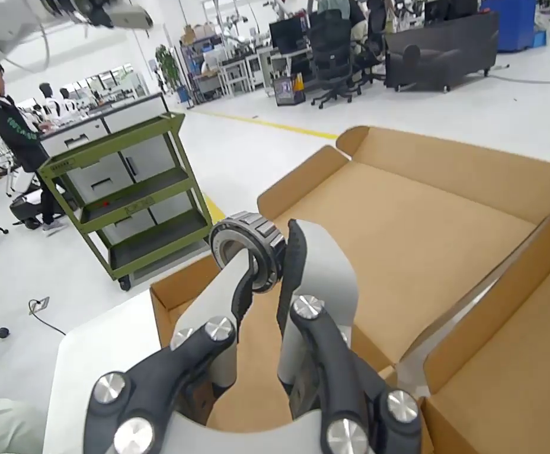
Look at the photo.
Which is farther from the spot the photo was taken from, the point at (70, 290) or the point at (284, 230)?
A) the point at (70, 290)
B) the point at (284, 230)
A
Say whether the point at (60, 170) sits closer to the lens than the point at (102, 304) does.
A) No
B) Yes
B
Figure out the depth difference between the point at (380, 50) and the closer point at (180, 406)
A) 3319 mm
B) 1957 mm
A
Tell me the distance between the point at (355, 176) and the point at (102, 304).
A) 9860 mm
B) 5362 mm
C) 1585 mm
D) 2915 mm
C
